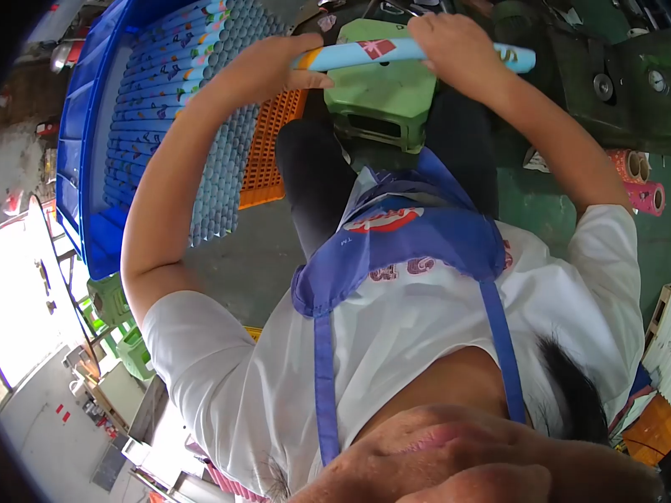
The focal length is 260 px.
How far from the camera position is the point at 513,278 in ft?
0.58

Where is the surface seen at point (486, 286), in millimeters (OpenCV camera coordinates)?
(126, 29, 189)

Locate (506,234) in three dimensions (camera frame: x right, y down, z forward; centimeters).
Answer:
(18.0, -1.8, 23.0)

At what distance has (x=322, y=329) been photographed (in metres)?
0.21

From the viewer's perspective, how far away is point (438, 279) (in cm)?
22.5

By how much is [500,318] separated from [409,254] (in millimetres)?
92

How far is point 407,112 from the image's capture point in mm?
549

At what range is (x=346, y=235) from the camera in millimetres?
279

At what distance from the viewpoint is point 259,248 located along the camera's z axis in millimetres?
1306

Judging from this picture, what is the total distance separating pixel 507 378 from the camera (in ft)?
0.44

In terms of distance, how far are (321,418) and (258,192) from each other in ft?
3.01

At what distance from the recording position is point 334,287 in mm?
231

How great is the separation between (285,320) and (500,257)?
206 mm

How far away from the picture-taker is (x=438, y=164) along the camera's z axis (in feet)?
1.66

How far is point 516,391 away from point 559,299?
82 millimetres

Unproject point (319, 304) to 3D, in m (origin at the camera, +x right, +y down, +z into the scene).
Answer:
(-0.015, 0.047, 0.229)

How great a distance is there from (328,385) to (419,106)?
0.62 m
